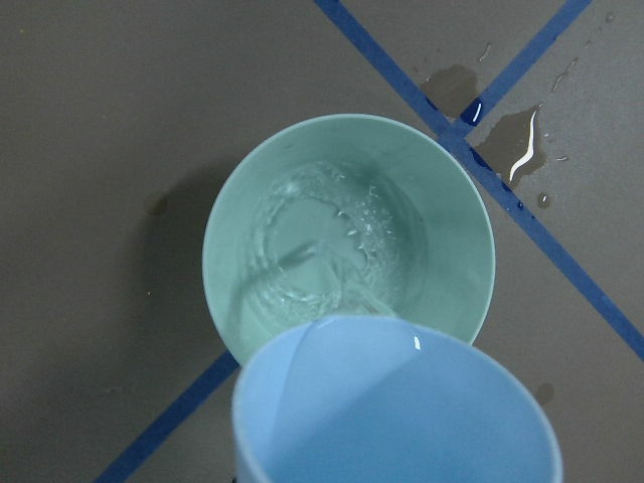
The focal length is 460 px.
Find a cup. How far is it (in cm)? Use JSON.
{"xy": [358, 397], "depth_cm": 15.1}
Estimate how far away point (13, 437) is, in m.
0.21
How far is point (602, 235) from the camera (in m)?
0.26
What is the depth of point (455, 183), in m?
0.20
